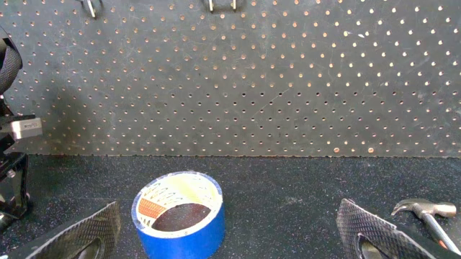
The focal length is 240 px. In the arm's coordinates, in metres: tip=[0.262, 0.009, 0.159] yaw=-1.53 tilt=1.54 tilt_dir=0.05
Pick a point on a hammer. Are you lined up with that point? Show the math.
Hammer: pixel (423, 208)
Going straight down, the gripper lands: below the picture
Offset right in the picture ≈ 0.208 m
Offset up in the picture ≈ 0.117 m
Picture right, in the arm's axes = (cos(yaw), sin(yaw)) = (cos(-1.53), sin(-1.53)) = (0.041, -0.999)
Picture up, in the arm's axes = (-sin(yaw), cos(yaw)) = (0.999, 0.041)
Move = offset right × picture right + offset up × picture up = 0.208 × (0.041, -0.999) + 0.117 × (0.999, 0.041) = (0.125, -0.203) m
New position = tip + move = (0.262, 0.009) + (0.125, -0.203) = (0.387, -0.194) m
Distance to move = √(0.125² + (-0.203)²) = 0.238 m
Lined up (within 0.02 m)? 0.238 ≥ 0.02, so no
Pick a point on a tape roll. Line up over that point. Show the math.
Tape roll: pixel (178, 205)
Going straight down, the gripper lands: below the picture
Offset right in the picture ≈ -0.073 m
Offset up in the picture ≈ 0.139 m
Picture right, in the arm's axes = (cos(yaw), sin(yaw)) = (cos(-1.53), sin(-1.53)) = (0.041, -0.999)
Picture up, in the arm's axes = (-sin(yaw), cos(yaw)) = (0.999, 0.041)
Move = offset right × picture right + offset up × picture up = -0.073 × (0.041, -0.999) + 0.139 × (0.999, 0.041) = (0.136, 0.079) m
New position = tip + move = (0.262, 0.009) + (0.136, 0.079) = (0.398, 0.088) m
Distance to move = √(0.136² + 0.079²) = 0.157 m
Already lined up (within 0.02 m)? 0.157 ≥ 0.02, so no
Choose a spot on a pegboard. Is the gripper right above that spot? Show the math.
Pegboard: pixel (290, 78)
Going straight down, the gripper lands: below the picture
Offset right in the picture ≈ 0.076 m
Offset up in the picture ≈ 0.241 m
Picture right, in the arm's axes = (cos(yaw), sin(yaw)) = (cos(-1.53), sin(-1.53)) = (0.041, -0.999)
Picture up, in the arm's axes = (-sin(yaw), cos(yaw)) = (0.999, 0.041)
Move = offset right × picture right + offset up × picture up = 0.076 × (0.041, -0.999) + 0.241 × (0.999, 0.041) = (0.244, -0.066) m
New position = tip + move = (0.262, 0.009) + (0.244, -0.066) = (0.506, -0.057) m
Distance to move = √(0.244² + (-0.066)²) = 0.253 m
Lined up (within 0.02 m)? 0.253 ≥ 0.02, so no
